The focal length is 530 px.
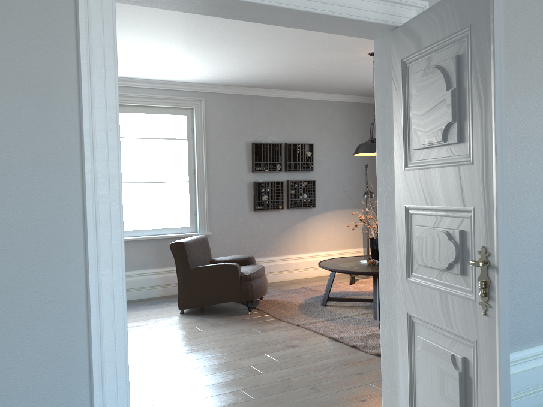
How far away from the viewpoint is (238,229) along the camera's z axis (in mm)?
7344

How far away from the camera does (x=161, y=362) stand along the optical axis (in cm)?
410

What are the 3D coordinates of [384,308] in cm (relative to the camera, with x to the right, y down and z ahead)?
(59, 55, 276)

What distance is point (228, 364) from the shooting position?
4018 mm

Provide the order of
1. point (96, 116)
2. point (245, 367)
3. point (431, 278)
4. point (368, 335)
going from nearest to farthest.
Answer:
point (96, 116), point (431, 278), point (245, 367), point (368, 335)

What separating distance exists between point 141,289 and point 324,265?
2414 mm

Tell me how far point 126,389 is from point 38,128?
97 centimetres

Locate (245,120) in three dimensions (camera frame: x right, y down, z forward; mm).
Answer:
(-367, -1158, 7389)

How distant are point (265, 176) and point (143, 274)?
85.9 inches

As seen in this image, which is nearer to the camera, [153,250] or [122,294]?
[122,294]

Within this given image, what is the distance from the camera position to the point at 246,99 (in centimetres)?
739

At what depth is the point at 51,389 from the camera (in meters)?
1.79

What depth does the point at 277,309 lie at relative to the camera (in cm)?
577

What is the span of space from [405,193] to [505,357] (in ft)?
2.92

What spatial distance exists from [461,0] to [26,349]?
2.02 meters

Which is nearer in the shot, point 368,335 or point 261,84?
point 368,335

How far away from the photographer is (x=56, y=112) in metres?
1.80

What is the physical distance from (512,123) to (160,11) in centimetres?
273

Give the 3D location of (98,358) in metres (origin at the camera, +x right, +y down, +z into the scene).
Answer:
(-0.60, 0.54, 1.83)

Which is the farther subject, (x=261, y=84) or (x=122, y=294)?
(x=261, y=84)

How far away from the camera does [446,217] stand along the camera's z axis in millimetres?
2234

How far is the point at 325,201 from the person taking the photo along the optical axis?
8.08 metres

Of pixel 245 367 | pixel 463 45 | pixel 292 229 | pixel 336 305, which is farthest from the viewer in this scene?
pixel 292 229
